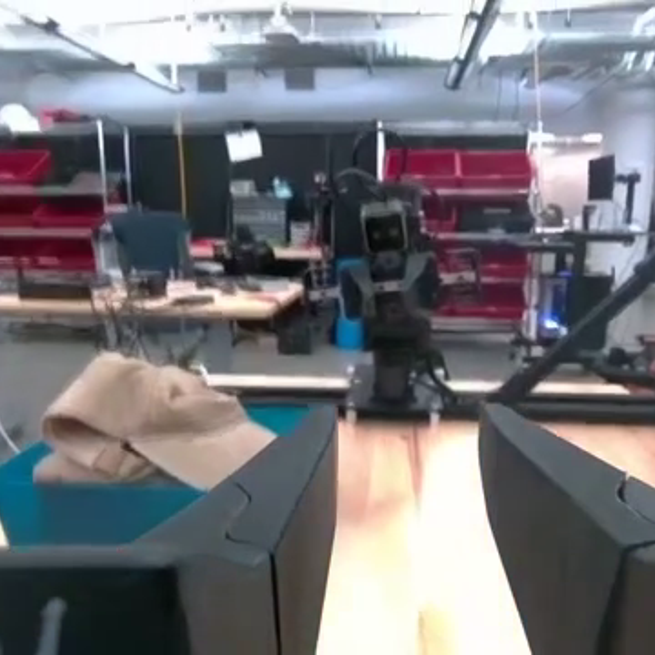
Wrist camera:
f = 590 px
Quick one: is the beige hat near column 141, row 419 under 0.045 m wide?
no
How long is the beige hat near column 141, row 419 in reality?
0.17 m
How far is the brim near column 197, row 457 from me, looking through this camera?
0.47 m
Next, the distance between the beige hat near column 141, row 419 and the brim near column 197, row 457.
0.05 m
